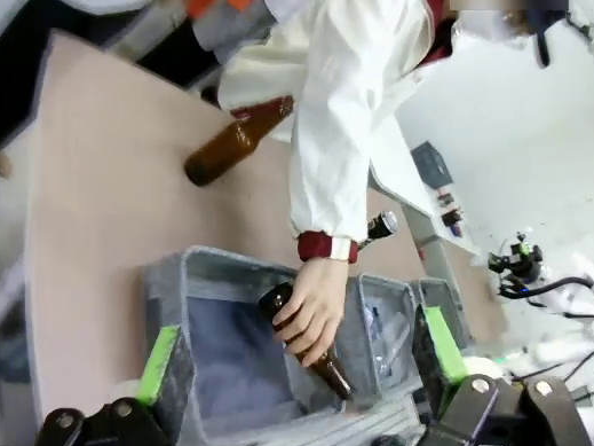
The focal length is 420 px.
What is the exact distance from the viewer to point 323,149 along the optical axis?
549 mm

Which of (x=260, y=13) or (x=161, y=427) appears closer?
(x=161, y=427)

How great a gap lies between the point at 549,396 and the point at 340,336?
59.3cm

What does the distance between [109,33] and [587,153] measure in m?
3.776

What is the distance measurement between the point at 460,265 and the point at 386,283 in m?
1.609

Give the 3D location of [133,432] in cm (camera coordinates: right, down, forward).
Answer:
(-3.9, 5.0, 8.4)

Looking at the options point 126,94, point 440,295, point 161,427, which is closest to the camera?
point 161,427

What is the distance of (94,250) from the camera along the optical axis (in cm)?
43.7

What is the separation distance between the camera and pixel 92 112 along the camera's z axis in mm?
504

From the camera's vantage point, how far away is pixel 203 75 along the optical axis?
148.7 cm

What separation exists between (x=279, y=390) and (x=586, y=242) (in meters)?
3.404

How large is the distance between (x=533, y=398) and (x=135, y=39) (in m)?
2.232

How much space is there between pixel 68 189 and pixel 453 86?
9.450 feet

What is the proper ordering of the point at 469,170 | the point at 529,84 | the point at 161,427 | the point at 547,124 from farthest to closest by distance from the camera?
the point at 469,170, the point at 547,124, the point at 529,84, the point at 161,427

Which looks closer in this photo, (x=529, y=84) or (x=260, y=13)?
(x=260, y=13)

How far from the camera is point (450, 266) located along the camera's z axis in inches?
80.01

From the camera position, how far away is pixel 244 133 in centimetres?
56.0

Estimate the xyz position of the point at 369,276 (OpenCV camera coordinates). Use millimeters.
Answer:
(127, 95, 718)

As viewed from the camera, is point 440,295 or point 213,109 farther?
point 440,295

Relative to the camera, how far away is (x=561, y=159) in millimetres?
3173

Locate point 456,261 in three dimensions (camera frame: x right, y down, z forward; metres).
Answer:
(0.869, 0.214, 2.146)

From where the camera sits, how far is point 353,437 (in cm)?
89.0

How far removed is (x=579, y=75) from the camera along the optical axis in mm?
2611
